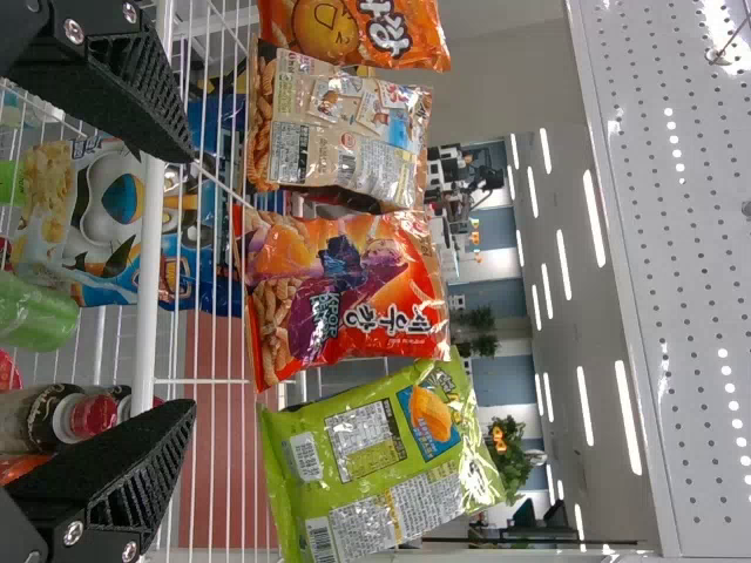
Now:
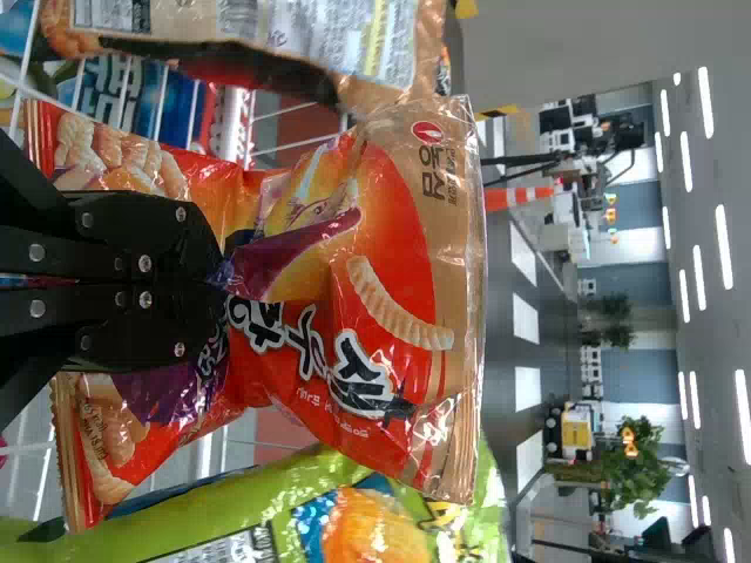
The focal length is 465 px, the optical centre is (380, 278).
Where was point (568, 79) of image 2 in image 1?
[445, 133]
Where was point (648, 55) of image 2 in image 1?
[503, 121]
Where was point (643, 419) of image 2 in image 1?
[509, 418]
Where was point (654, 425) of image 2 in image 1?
[518, 422]
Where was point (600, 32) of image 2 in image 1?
[468, 100]
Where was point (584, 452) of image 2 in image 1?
hidden
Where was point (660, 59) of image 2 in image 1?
[511, 124]
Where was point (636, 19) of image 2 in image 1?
[494, 94]
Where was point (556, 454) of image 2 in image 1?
hidden
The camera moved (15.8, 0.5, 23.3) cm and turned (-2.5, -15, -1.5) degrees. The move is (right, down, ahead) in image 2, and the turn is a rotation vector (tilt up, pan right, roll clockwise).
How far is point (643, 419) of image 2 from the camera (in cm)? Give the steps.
Match in image 1: (509, 418)
Lens distortion: small
Corrected for the turn = (509, 418) rotated by (2.5, 15, 1.5) degrees = (647, 416)
Parallax in x = 647 − 643 = 4 px, too small to triangulate
Depth by eye ≈ 582.3 cm
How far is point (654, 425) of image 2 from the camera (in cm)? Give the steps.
Match in image 1: (518, 422)
Lens distortion: small
Corrected for the turn = (518, 422) rotated by (2.5, 15, 1.5) degrees = (658, 422)
Parallax in x = 658 − 654 = 4 px, too small to triangulate
Depth by eye ≈ 574.5 cm
